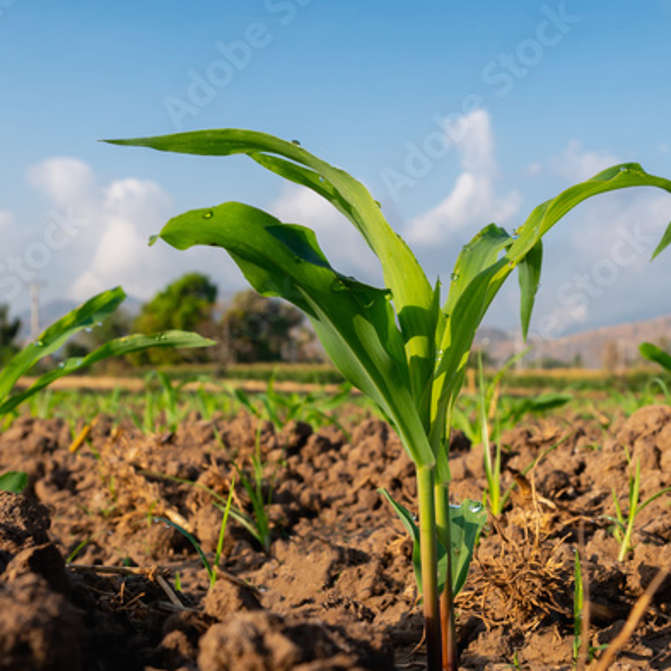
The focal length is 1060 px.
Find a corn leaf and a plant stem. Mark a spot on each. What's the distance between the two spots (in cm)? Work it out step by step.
Corn leaf: pixel (321, 303), depth ≈ 46.0 cm
Plant stem: pixel (429, 574), depth ≈ 47.3 cm
Difference across the image ≈ 13.0 cm
Depth difference = 47.3 - 46.0 = 1.3 cm
Total distance = sqrt(difference across the image^2 + depth difference^2) = sqrt(13.0^2 + 1.3^2) = 13.1 cm
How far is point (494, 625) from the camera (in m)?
0.611
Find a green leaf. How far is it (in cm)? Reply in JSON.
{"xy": [316, 183], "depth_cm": 46.7}
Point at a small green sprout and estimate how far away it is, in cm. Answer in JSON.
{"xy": [393, 318], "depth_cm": 47.4}
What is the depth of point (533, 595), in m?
0.601
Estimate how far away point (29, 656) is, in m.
0.346
